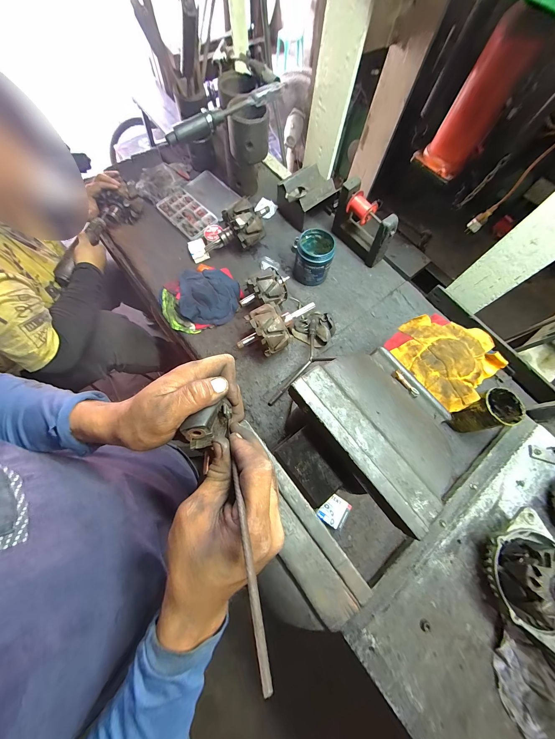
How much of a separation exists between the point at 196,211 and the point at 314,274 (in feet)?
1.38

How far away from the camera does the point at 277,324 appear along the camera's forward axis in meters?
0.50

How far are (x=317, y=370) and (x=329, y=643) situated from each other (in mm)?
1904

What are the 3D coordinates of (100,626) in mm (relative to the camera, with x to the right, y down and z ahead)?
(-144, 210, 199)

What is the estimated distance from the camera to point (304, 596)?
0.722 ft

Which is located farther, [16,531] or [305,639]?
[305,639]

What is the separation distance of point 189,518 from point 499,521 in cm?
59.8

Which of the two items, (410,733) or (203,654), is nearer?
(203,654)

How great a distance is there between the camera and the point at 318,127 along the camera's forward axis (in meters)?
0.78

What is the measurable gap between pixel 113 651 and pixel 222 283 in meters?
0.62

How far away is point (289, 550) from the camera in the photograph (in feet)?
0.74

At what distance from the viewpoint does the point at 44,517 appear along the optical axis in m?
0.19

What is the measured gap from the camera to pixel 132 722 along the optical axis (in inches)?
6.46

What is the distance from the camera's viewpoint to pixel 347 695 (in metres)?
1.18

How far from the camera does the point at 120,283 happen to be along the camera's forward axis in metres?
1.12

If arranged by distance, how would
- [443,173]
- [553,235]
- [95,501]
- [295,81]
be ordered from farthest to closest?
[295,81] > [443,173] > [553,235] > [95,501]

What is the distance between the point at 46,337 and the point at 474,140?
42.60 inches

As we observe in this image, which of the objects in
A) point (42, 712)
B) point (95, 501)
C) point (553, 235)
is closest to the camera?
point (42, 712)

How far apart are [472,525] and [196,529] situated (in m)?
0.55

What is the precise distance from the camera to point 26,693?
0.466ft

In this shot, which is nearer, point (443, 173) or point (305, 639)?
point (443, 173)

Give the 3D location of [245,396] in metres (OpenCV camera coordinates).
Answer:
(-0.071, 0.060, 0.547)

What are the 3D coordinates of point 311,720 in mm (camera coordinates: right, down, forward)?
(155, 1598, 1110)
